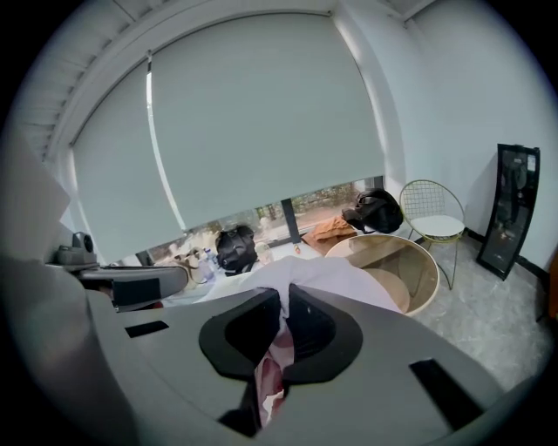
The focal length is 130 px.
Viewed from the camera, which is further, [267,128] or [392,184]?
[392,184]

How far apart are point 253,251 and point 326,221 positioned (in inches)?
24.77

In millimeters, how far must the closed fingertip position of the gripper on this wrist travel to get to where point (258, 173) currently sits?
843

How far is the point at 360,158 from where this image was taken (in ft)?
2.903

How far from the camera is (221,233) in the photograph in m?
1.036

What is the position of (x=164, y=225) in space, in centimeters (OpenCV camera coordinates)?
(-98.8, 1.3, 84.2)

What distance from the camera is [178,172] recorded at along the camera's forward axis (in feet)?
2.441

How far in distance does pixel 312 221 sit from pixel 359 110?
3.445 feet

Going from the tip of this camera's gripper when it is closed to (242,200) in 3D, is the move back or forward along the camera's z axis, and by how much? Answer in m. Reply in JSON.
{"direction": "forward", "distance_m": 0.773}

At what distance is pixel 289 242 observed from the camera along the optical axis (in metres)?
1.136

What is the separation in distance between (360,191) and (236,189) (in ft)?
4.015

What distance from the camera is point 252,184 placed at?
85.2cm

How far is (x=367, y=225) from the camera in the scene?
3.117 feet

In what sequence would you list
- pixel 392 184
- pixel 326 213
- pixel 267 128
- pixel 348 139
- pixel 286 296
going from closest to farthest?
pixel 286 296, pixel 267 128, pixel 348 139, pixel 392 184, pixel 326 213

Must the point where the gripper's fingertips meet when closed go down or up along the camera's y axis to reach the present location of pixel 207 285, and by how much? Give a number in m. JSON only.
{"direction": "down", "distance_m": 0.414}

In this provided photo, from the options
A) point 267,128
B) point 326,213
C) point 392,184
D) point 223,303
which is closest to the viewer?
point 223,303

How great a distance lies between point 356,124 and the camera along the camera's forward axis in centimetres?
79.0

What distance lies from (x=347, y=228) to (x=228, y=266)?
91.4cm

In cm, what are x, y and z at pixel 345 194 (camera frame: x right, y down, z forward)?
(61.3, -30.0, 128.3)

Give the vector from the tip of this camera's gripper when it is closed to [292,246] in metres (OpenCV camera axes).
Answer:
(0.057, 0.140, 0.962)

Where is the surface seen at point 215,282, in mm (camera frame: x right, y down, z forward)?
(-528, 443, 868)

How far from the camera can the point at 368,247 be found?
33.95 inches

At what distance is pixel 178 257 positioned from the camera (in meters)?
0.858

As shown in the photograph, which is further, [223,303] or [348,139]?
[348,139]

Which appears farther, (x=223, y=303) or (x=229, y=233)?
(x=229, y=233)

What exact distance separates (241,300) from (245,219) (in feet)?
3.821

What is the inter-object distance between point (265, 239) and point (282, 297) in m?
1.108
